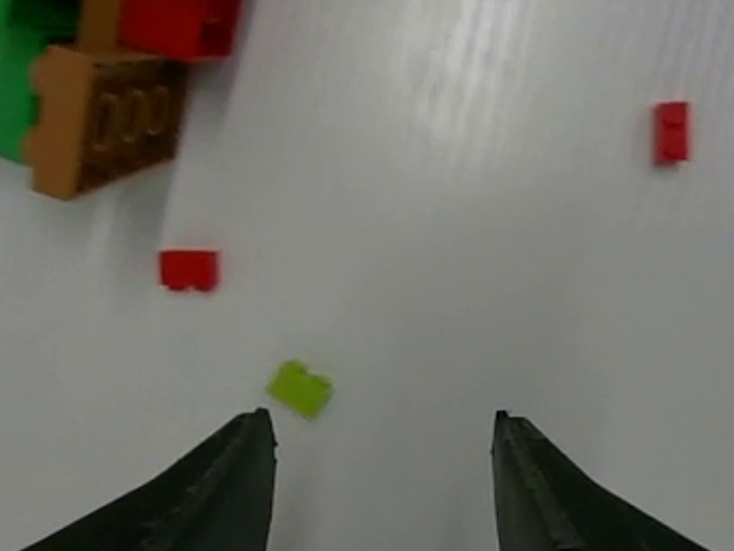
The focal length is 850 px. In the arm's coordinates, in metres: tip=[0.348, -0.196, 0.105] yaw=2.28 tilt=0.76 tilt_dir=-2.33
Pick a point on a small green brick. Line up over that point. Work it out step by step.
Small green brick: at (296, 387)
Where the gripper would land: (427, 360)
Gap right in the image ≈ -0.037 m
Gap up in the image ≈ -0.008 m
Image right, in the arm's axes = (cos(yaw), sin(yaw)) = (cos(2.28), sin(2.28)) = (-0.651, 0.759)
Image up, in the arm's axes = (-sin(yaw), cos(yaw)) = (-0.759, -0.651)
Move = gap right × image right + gap up × image up = -0.037 × (-0.651, 0.759) + (-0.008) × (-0.759, -0.651) = (0.030, -0.023) m
Goal = tip + move = (0.348, -0.196) + (0.030, -0.023) = (0.378, -0.219) m
Distance to move = √(0.030² + (-0.023)²) = 0.038 m
Lined up to begin with (within 0.02 m)? 0.038 ≥ 0.02, so no
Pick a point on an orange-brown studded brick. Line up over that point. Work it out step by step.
Orange-brown studded brick: at (111, 106)
Where the gripper would land: (427, 360)
Gap right in the image ≈ -0.066 m
Gap up in the image ≈ 0.064 m
Image right, in the arm's axes = (cos(yaw), sin(yaw)) = (cos(2.28), sin(2.28)) = (-0.651, 0.759)
Image up, in the arm's axes = (-sin(yaw), cos(yaw)) = (-0.759, -0.651)
Move = gap right × image right + gap up × image up = -0.066 × (-0.651, 0.759) + 0.064 × (-0.759, -0.651) = (-0.006, -0.092) m
Goal = tip + move = (0.348, -0.196) + (-0.006, -0.092) = (0.342, -0.288) m
Distance to move = √((-0.006)² + (-0.092)²) = 0.092 m
Lined up to begin with (within 0.02 m)? 0.092 ≥ 0.02, so no
